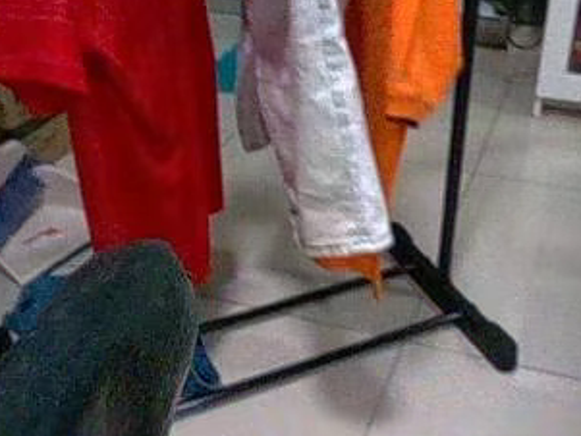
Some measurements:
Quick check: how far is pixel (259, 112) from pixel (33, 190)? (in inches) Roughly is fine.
approx 26 inches

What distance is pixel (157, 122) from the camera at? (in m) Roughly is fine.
It's roughly 0.85 meters from the lens.

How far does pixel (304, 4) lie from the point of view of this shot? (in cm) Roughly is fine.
About 70 centimeters.

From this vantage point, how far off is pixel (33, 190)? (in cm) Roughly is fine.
Maybe 148 centimeters.

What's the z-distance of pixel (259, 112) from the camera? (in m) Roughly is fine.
0.99 meters, roughly.

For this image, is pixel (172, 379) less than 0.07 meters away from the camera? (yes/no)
no

